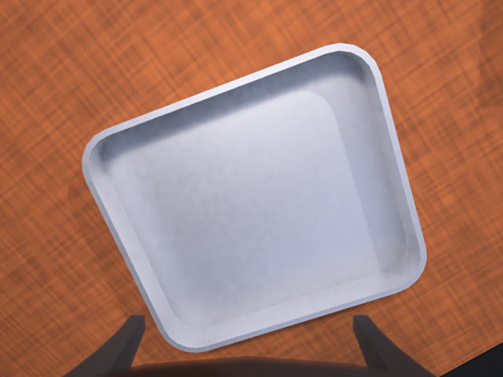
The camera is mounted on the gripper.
Query: If I want the fingers aimed exactly at the tray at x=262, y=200, how do I shift them without going forward?
Result: right: 0.7 cm, up: 0.5 cm
Query: Could you work out the full three-part move from my fingertips to pixel x=123, y=48?
Result: left: 6.2 cm, up: 8.3 cm, forward: 10.7 cm
Query: How far from the tips of my gripper is pixel x=246, y=11?
Result: ~14.5 cm
Query: Tell me whether the jaws would still fall short of the tray once pushed 6.9 cm along their axis.
Result: yes
Query: Going 5.9 cm along the direction the fingers point: short of pixel x=366, y=289 still?
Result: yes
Query: Test item: indicate whether pixel x=366, y=289 is located left or right of the gripper.
Result: right
